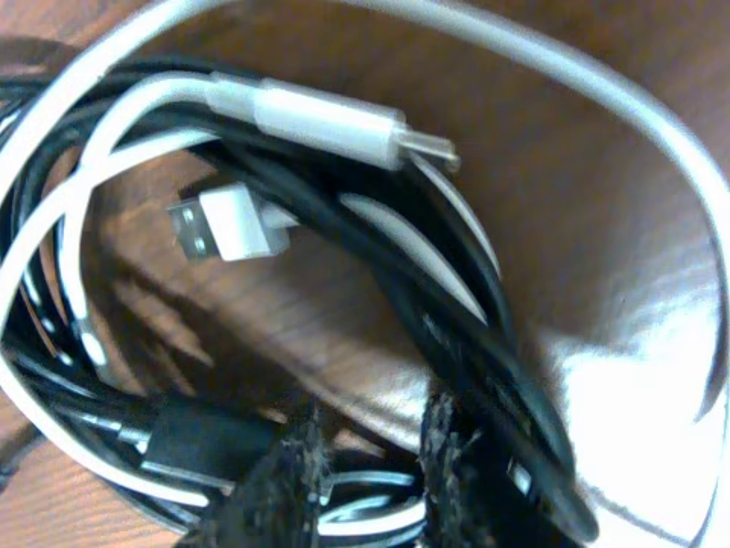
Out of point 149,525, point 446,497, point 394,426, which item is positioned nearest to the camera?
point 446,497

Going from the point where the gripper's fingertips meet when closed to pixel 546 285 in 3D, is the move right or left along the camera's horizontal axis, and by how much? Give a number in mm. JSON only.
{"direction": "right", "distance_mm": 33}

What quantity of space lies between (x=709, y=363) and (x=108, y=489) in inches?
6.16

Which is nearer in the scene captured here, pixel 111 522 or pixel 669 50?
pixel 669 50

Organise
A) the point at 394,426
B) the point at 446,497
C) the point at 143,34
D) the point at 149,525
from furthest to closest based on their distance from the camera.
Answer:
1. the point at 149,525
2. the point at 394,426
3. the point at 143,34
4. the point at 446,497

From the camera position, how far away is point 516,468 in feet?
0.280

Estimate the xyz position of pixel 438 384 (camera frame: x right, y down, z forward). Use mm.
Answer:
(15, 22, 99)

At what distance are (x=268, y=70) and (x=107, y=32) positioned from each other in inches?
1.37

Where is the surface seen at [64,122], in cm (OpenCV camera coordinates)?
(-5.5, -2.8, 8.9)

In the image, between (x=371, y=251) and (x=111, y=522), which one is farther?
(x=111, y=522)

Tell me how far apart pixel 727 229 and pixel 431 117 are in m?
0.049

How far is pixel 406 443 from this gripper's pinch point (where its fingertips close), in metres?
0.016

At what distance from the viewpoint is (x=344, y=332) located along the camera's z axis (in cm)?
10.2

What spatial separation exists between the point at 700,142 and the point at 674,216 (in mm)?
11

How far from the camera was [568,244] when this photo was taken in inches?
3.27

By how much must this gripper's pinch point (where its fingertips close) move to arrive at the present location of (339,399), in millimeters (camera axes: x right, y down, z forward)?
(-4, -7, 13)

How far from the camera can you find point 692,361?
8.4 centimetres

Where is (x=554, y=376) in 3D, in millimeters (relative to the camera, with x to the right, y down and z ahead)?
(35, 19, 92)

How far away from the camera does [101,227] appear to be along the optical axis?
0.111 meters

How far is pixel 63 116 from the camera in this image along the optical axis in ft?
0.291

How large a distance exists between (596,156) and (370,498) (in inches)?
3.07

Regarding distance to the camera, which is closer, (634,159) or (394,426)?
(634,159)

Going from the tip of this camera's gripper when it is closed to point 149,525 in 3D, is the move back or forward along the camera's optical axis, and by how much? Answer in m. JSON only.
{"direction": "forward", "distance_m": 0.051}

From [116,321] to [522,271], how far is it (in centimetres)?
9.6

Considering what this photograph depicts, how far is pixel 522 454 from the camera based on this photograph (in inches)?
3.26

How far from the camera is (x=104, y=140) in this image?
3.32 inches

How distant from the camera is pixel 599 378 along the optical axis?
0.089 m
